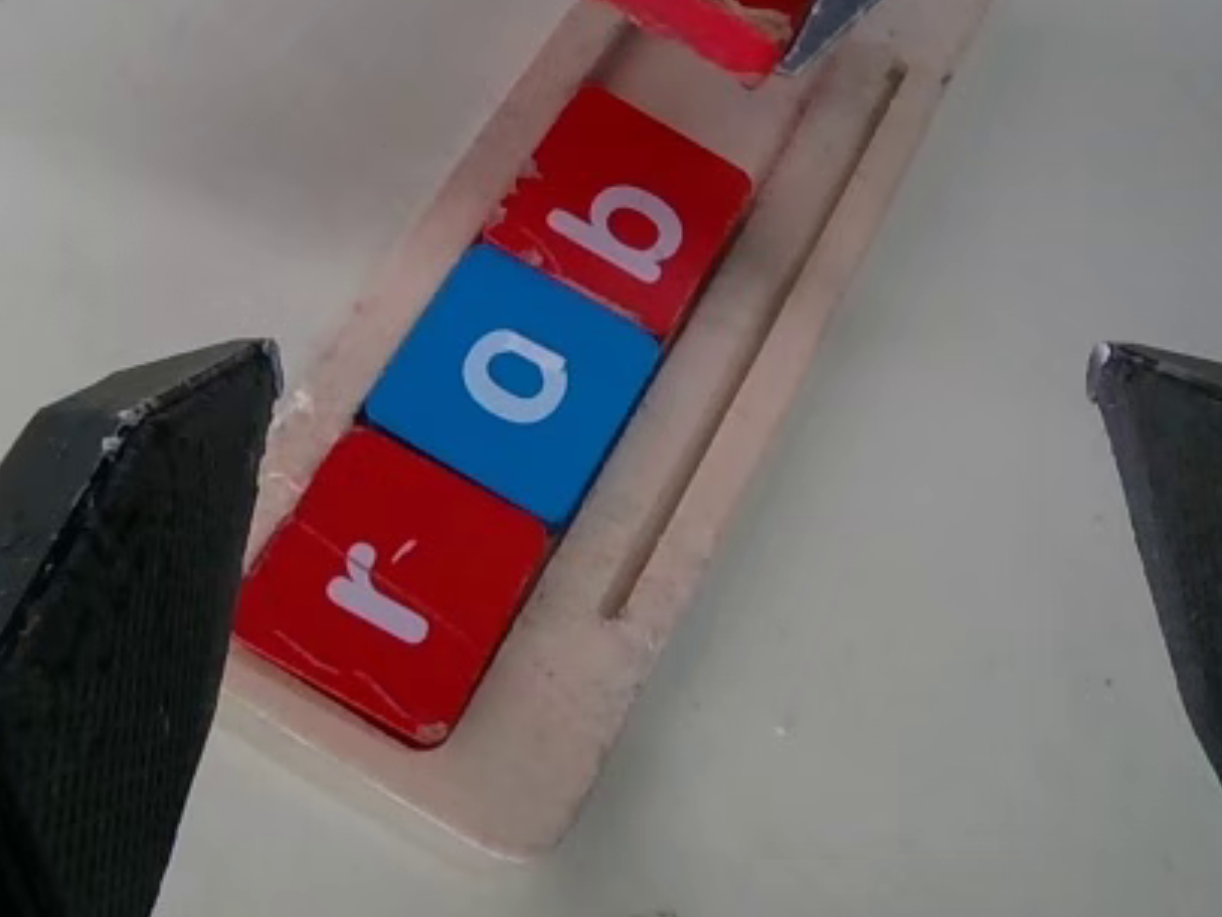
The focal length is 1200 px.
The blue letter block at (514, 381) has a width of 3 centimeters.
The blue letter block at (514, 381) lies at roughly 17 centimeters from the camera.
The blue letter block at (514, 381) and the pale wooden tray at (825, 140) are 7 centimeters apart.
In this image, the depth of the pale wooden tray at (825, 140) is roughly 19 centimeters.
